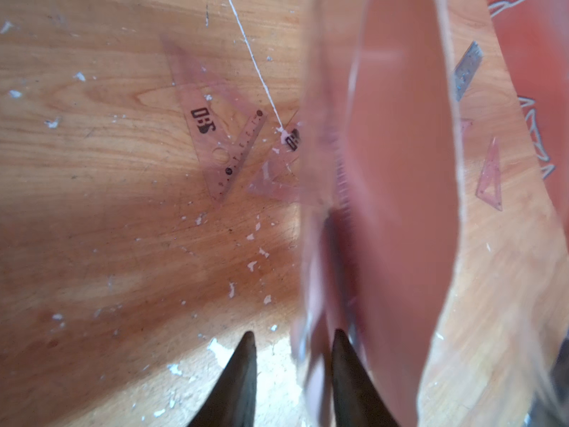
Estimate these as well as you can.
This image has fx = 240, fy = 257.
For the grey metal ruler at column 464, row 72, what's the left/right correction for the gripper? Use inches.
Looks like 10.3 inches to the right.

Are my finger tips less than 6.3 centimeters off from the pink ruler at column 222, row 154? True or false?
false

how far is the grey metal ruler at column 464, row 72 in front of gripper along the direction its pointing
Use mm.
Roughly 344 millimeters.

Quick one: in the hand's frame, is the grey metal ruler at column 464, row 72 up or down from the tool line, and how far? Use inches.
You'd move 3.8 inches up.

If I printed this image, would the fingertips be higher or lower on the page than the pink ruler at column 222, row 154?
In the image, the fingertips appear lower than the pink ruler at column 222, row 154.

